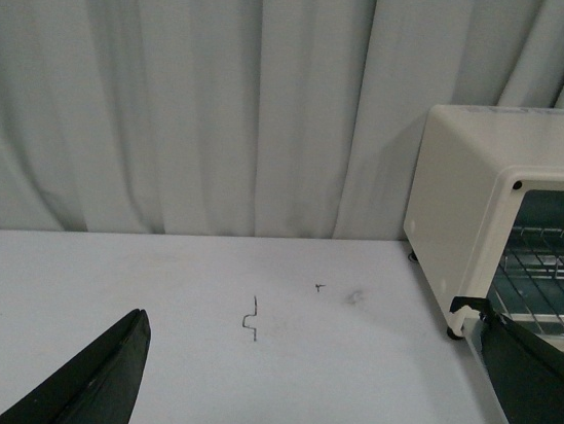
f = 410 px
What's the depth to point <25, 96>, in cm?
about 48.4 centimetres
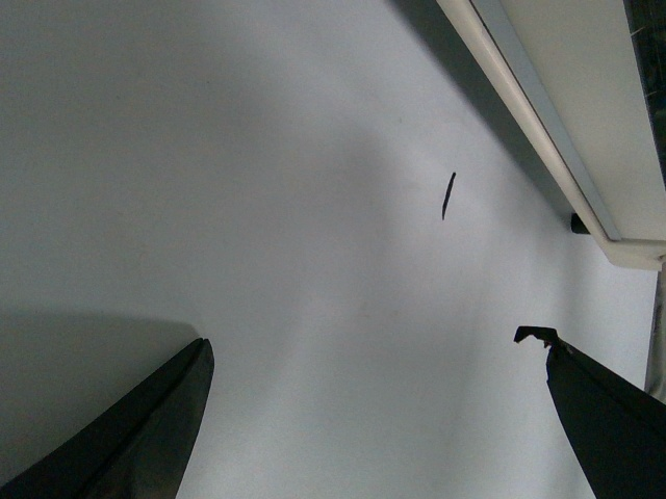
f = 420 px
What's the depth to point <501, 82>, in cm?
about 14.8 centimetres
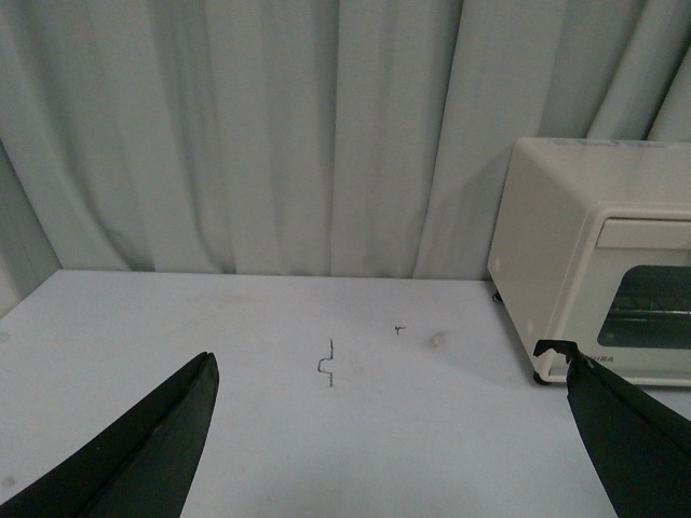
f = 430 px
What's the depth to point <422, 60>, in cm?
about 43.3 centimetres
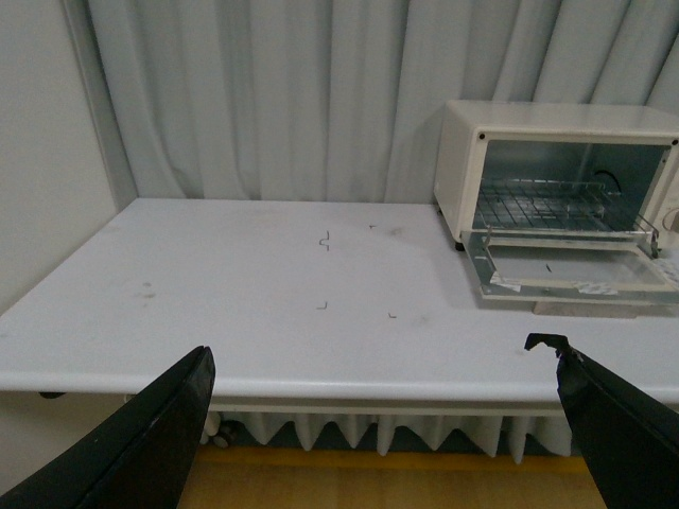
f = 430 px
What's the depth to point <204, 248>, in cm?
about 67.1 centimetres
